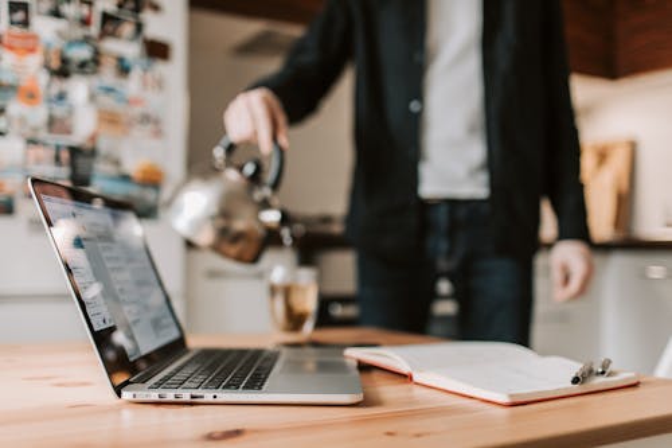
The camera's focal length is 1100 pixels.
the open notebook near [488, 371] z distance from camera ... 110.4 centimetres
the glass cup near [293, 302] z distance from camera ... 148.9 centimetres
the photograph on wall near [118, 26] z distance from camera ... 253.8 centimetres
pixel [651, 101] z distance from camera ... 349.9 centimetres
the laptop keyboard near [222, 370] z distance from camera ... 110.7 centimetres
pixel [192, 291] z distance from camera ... 271.5 centimetres
